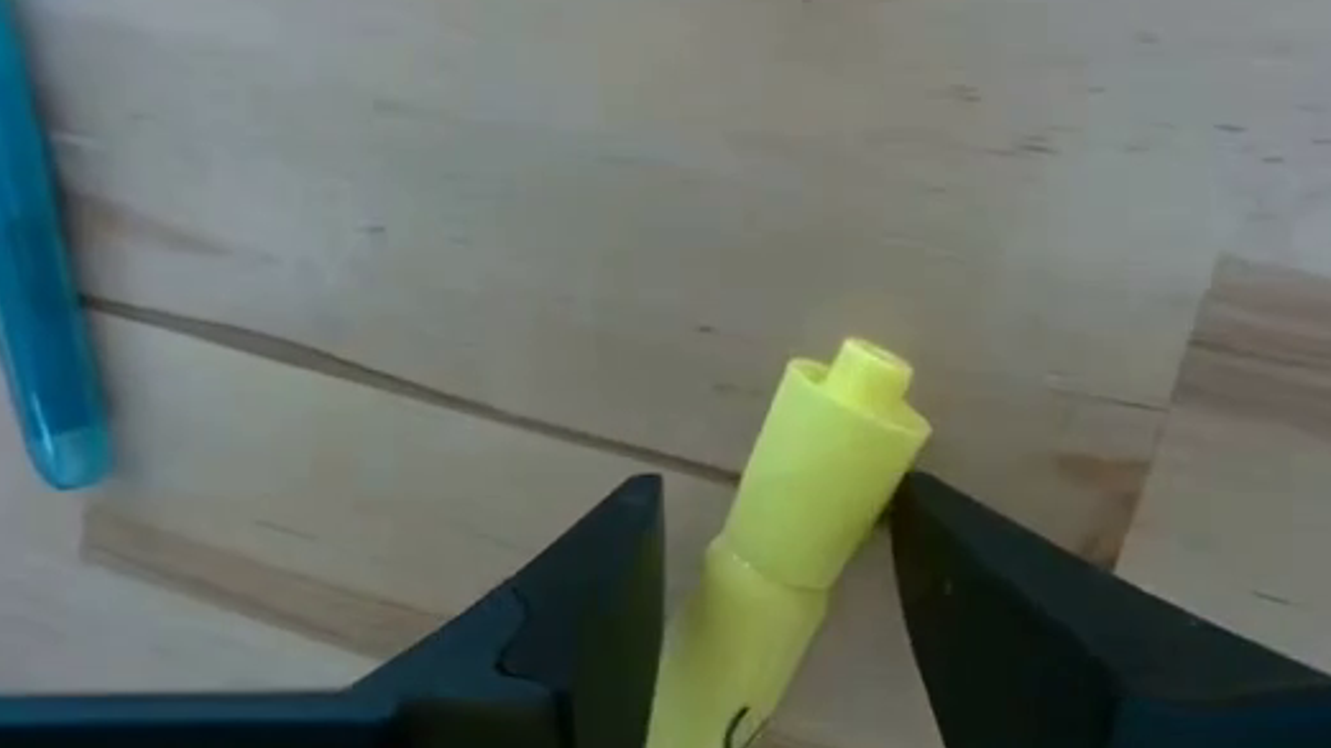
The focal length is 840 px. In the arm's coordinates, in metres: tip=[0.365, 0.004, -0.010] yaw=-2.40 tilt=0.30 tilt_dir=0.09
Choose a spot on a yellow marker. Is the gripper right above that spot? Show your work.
Yellow marker: pixel (803, 514)
Spot straight below the gripper: (794, 515)
Gap right in the image ≈ 0.002 m
Gap up in the image ≈ 0.002 m
Image right, in the arm's axes = (cos(yaw), sin(yaw)) = (cos(-2.40), sin(-2.40)) = (-0.737, -0.675)
Image up, in the arm's axes = (-sin(yaw), cos(yaw)) = (0.675, -0.737)
Move = gap right * image right + gap up * image up = 0.002 * (-0.737, -0.675) + 0.002 * (0.675, -0.737) = (0.000, -0.003) m
New position = tip + move = (0.365, 0.004) + (0.000, -0.003) = (0.365, 0.001) m
Distance to move = sqrt(0.000^2 + (-0.003)^2) = 0.003 m
Lined up (within 0.02 m)? 0.003 < 0.02, so yes
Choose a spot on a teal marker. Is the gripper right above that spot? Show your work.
Teal marker: pixel (6, 202)
Spot straight below the gripper: (794, 515)
Gap right in the image ≈ -0.116 m
Gap up in the image ≈ 0.040 m
Image right, in the arm's axes = (cos(yaw), sin(yaw)) = (cos(-2.40), sin(-2.40)) = (-0.737, -0.675)
Image up, in the arm's axes = (-sin(yaw), cos(yaw)) = (0.675, -0.737)
Move = gap right * image right + gap up * image up = -0.116 * (-0.737, -0.675) + 0.040 * (0.675, -0.737) = (0.112, 0.049) m
New position = tip + move = (0.365, 0.004) + (0.112, 0.049) = (0.477, 0.053) m
Distance to move = sqrt(0.112^2 + 0.049^2) = 0.122 m
Lined up (within 0.02 m)? 0.122 >= 0.02, so no
